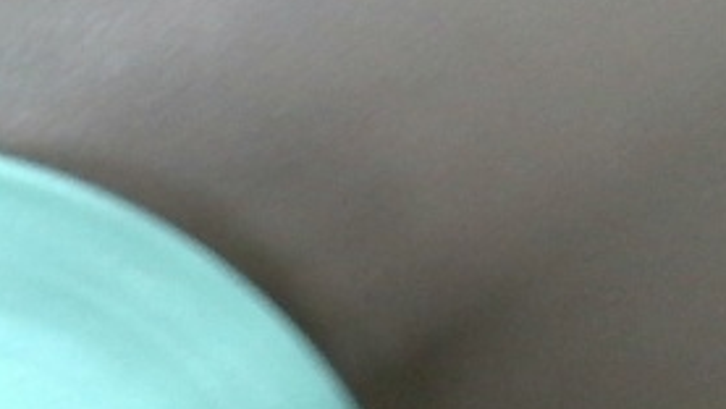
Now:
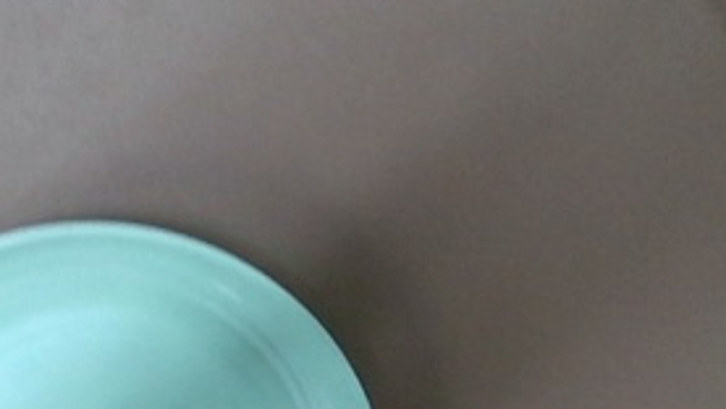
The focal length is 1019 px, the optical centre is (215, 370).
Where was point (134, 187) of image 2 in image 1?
[59, 98]
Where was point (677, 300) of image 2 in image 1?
out of view
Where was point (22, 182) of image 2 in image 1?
out of view
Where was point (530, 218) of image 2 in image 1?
out of view
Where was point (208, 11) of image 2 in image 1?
out of view
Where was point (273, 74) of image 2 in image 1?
out of view
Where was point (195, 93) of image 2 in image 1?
out of view
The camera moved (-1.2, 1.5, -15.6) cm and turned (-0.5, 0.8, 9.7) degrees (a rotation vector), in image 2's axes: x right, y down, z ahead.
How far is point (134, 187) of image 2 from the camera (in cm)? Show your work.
Match in image 1: (59, 98)
Lens distortion: small
Corrected for the turn = (59, 98) rotated by (0.5, -0.8, -9.7) degrees = (-1, 119)
Disparity in x = -1 - 134 = -135 px
Pixels from centre = -1 - 215 = -216 px
Depth = (focal length * move right - pixels from centre * move ahead) / disparity = (1019 * (-1.2) - (-216) * (-15.6)) / (-135) = (-1222.8 - 3369.6) / (-135) = -4592.4 / (-135) = 34.0 cm
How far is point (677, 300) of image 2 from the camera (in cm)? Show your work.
Match in image 1: out of view, so can't triangulate
Depth: about 36.8 cm
